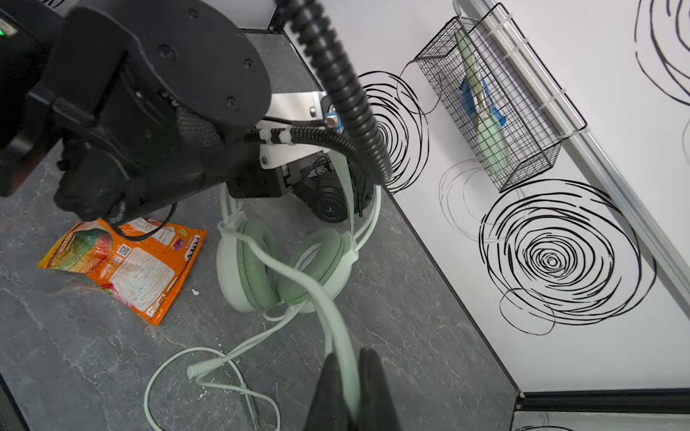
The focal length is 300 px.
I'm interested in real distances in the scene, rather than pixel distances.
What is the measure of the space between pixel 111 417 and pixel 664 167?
0.86 metres

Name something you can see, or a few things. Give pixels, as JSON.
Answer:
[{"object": "pale cable", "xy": [211, 362]}]

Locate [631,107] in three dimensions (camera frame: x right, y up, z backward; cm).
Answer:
(48.6, 17.2, -48.5)

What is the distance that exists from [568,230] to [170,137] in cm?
73.7

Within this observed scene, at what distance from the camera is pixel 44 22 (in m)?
0.14

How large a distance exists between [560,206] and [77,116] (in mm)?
746

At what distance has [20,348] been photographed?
1.097 ft

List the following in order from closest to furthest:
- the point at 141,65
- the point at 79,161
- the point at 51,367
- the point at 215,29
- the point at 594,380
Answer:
1. the point at 141,65
2. the point at 215,29
3. the point at 79,161
4. the point at 51,367
5. the point at 594,380

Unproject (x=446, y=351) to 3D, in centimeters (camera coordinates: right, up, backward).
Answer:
(23.5, -29.1, -70.0)

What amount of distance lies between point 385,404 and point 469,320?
2.681ft

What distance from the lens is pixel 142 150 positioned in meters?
0.13

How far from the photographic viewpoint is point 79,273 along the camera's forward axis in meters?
0.38

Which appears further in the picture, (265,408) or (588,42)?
(588,42)

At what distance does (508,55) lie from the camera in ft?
1.75

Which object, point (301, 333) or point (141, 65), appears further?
point (301, 333)

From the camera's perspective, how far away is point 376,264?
0.68 metres

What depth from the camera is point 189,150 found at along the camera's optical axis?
0.431 feet

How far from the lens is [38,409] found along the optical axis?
1.072 ft
